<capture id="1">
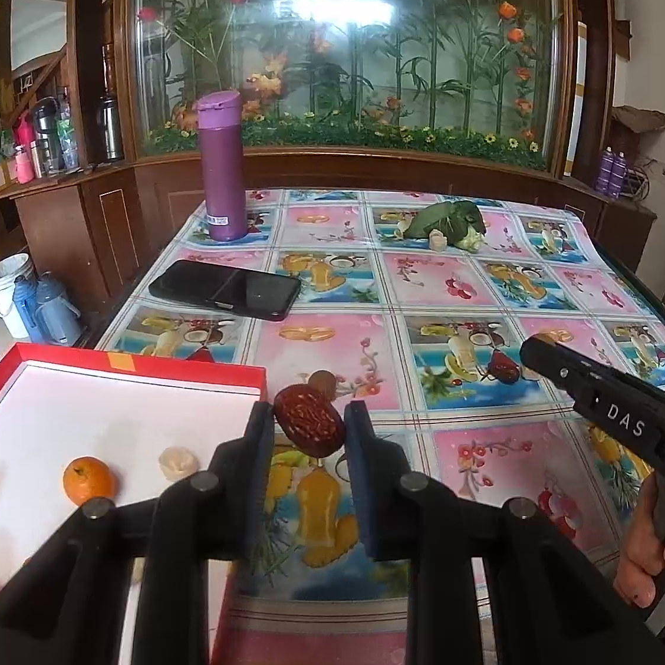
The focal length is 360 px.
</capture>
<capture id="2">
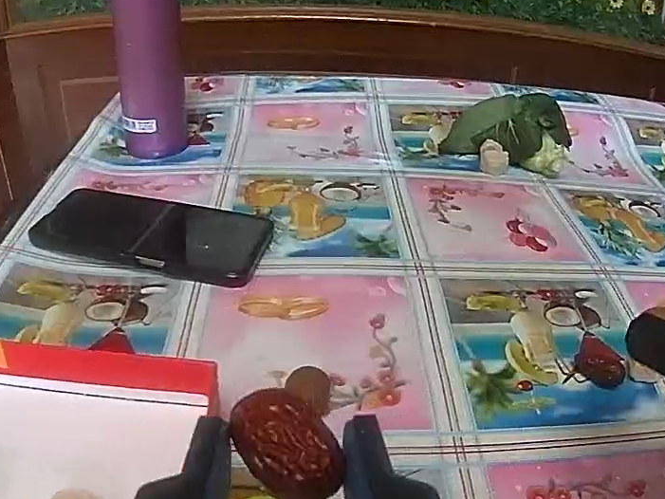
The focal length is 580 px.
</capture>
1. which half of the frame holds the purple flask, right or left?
left
